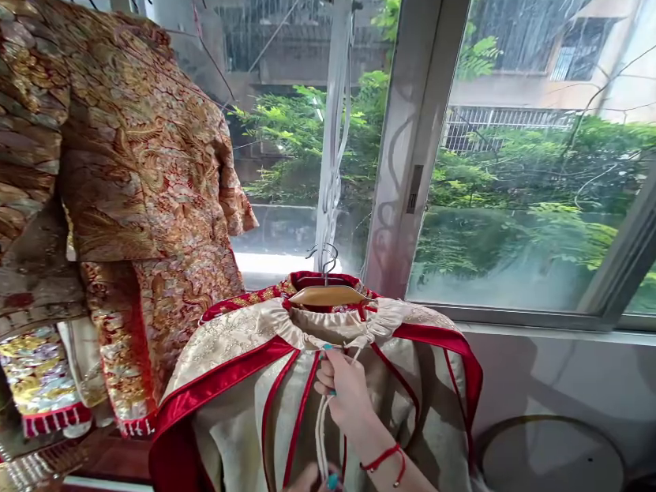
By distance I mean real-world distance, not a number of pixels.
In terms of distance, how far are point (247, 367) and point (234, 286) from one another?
39.9cm

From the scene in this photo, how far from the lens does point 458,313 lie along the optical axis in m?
1.308

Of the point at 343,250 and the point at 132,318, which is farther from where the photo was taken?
the point at 343,250

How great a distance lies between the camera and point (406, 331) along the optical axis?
16.08 inches

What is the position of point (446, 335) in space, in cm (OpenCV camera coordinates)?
(19.5, 19.7, 41.5)

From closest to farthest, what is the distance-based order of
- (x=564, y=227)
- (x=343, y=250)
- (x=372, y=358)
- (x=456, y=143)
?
(x=372, y=358) → (x=343, y=250) → (x=564, y=227) → (x=456, y=143)

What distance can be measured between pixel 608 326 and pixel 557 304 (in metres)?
0.194

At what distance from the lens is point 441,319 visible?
42.3 cm

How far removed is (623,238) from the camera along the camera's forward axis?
839mm

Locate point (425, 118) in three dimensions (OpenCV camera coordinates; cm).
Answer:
(26.2, -45.7, 67.8)

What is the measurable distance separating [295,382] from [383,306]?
21.3 centimetres

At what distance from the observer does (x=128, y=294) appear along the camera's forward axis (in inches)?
17.19

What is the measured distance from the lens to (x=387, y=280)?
89.0 cm

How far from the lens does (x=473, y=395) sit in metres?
0.451

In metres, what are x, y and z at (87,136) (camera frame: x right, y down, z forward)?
(-0.310, -0.188, 0.329)

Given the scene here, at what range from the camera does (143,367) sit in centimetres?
49.4

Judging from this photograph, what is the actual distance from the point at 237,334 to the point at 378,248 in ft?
1.864

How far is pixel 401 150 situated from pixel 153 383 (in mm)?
944

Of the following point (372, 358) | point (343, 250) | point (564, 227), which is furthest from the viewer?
point (564, 227)

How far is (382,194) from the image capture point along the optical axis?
76.2 cm

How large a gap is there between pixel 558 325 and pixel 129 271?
58.86 inches

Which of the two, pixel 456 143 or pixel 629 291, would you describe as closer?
pixel 629 291
